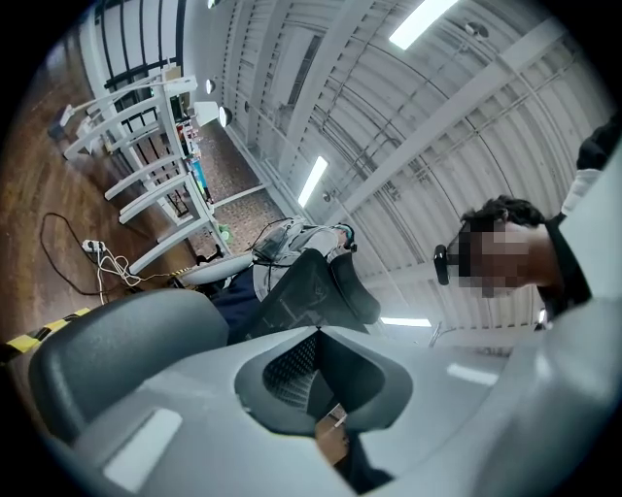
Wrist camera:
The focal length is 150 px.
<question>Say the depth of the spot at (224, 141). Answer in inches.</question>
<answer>140.9</answer>
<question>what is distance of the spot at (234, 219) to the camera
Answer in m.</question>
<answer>2.974</answer>
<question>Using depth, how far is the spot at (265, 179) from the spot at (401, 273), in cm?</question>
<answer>376.5</answer>
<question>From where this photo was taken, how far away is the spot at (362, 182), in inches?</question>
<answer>85.9</answer>
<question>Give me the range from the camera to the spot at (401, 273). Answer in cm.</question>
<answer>234.3</answer>
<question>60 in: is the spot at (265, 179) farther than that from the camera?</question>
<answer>yes</answer>
